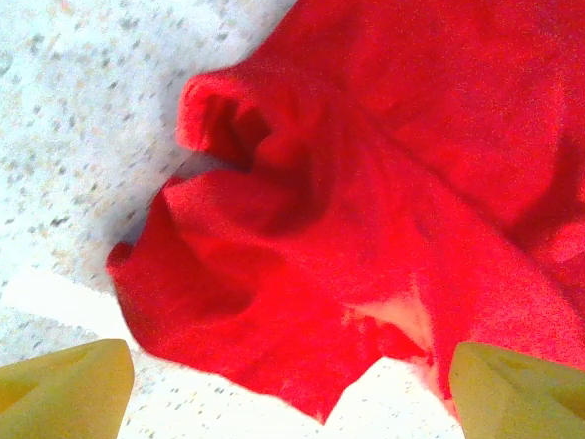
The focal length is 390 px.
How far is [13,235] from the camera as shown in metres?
0.144

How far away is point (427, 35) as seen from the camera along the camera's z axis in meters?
0.181

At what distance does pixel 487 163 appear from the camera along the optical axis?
0.736 ft

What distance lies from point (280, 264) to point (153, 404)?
98 millimetres

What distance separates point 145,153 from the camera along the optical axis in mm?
156

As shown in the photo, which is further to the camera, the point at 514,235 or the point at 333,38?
the point at 514,235

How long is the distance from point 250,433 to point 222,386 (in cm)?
4.3

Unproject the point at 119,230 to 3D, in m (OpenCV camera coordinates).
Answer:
(-0.073, 0.005, 0.160)

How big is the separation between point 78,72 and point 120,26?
23 mm

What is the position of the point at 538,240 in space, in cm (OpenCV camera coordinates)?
(16.3, 1.4, 25.8)

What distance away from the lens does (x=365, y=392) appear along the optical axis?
264mm

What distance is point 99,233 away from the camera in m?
0.157

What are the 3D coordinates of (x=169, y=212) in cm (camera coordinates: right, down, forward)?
(-5.1, -0.3, 15.9)

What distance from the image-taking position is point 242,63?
155mm

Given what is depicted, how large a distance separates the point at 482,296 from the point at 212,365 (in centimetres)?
16.6

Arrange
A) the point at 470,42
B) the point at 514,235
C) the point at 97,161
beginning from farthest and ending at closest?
the point at 514,235 > the point at 470,42 > the point at 97,161

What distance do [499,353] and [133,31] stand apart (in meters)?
0.154

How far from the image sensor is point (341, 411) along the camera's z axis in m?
0.259

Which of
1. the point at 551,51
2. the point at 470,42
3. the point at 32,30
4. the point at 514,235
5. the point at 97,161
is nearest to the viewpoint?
the point at 32,30

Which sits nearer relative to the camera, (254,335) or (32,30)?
(32,30)

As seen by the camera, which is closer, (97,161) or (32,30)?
(32,30)

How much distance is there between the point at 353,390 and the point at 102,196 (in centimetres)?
19.9

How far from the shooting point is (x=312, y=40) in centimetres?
16.4
